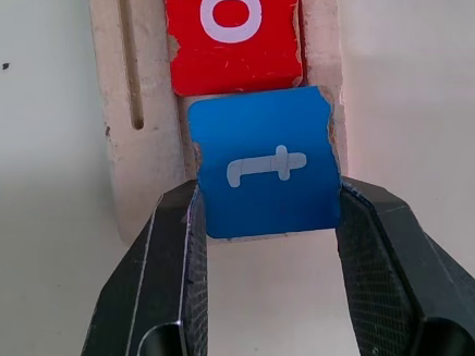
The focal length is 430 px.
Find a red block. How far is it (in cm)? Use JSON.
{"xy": [231, 7], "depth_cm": 9.9}
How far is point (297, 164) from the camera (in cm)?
9.1
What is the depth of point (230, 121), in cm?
9.3
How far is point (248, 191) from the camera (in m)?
0.09
